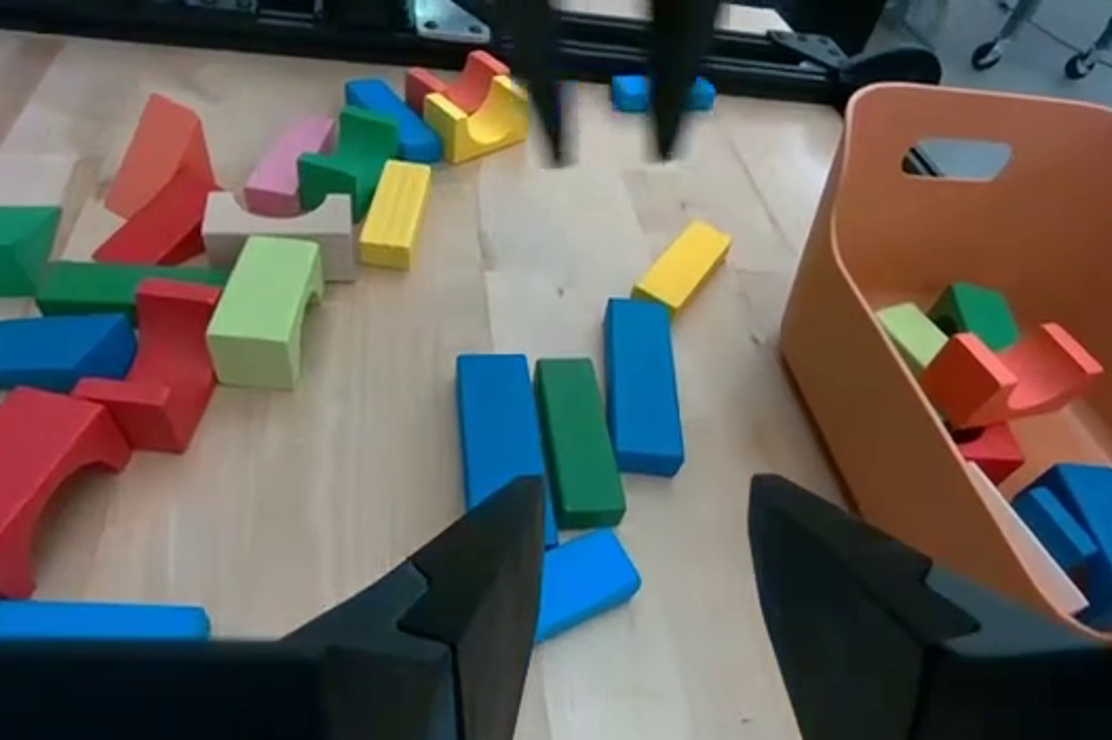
Give the depth of the red block at (x=45, y=435) relative to the camera.
A: 135.6 centimeters B: 39.0 centimeters C: 20.9 centimeters D: 72.7 centimeters
Answer: C
how wide the green block at (x=581, y=456) is?
Answer: 2.5 centimeters.
Which is at less depth: the green block at (x=581, y=456) or the yellow block at (x=389, y=239)?
A: the yellow block B: the green block
Answer: B
